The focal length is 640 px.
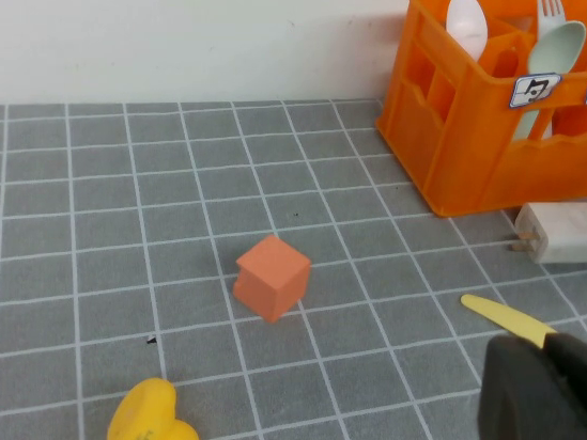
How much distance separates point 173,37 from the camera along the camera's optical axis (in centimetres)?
60.2

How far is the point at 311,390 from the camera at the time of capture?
1.363 ft

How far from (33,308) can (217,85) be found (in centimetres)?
30.4

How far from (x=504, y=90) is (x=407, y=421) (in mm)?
240

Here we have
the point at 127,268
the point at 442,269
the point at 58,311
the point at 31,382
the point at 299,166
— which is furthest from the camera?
the point at 299,166

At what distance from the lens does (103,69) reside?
1.998 ft

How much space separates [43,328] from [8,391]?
4.9cm

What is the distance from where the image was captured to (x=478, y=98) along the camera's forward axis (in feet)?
1.563

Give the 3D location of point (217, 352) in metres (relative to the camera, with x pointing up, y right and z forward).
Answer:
(-0.088, -0.050, 0.427)

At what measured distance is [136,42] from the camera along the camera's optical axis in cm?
59.7

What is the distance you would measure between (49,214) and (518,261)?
0.376m

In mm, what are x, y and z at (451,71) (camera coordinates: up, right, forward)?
(115, 122, 502)

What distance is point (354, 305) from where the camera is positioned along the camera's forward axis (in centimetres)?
47.3

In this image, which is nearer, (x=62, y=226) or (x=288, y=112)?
(x=62, y=226)

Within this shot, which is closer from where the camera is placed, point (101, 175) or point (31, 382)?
point (31, 382)

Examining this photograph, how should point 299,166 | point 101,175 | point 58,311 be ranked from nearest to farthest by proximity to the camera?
1. point 58,311
2. point 101,175
3. point 299,166

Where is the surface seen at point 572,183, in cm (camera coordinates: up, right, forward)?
(3.2, 24.5, 57.5)

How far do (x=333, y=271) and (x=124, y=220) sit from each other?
0.169 metres

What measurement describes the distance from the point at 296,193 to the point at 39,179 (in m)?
0.215

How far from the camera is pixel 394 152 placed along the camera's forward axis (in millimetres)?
617

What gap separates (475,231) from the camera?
55.2cm

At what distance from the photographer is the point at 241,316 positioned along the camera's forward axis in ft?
1.484
